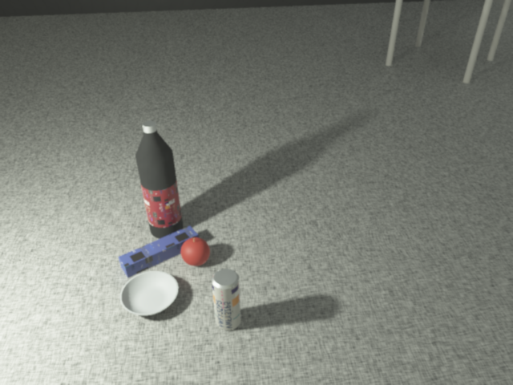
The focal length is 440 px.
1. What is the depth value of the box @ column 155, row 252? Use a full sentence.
From the lens, the box @ column 155, row 252 is about 1.04 m away.
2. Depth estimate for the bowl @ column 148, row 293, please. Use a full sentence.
Measured from the camera, the bowl @ column 148, row 293 is 0.98 m away.
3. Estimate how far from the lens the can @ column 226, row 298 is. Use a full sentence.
In camera coordinates, the can @ column 226, row 298 has a depth of 0.84 m.
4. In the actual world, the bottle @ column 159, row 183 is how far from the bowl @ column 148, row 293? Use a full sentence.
The bottle @ column 159, row 183 and the bowl @ column 148, row 293 are 0.26 m apart.
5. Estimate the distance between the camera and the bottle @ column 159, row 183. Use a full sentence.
The bottle @ column 159, row 183 is at a depth of 1.04 m.
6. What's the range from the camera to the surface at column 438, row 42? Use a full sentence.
Relative to the camera, the surface at column 438, row 42 sits at a depth of 2.47 m.
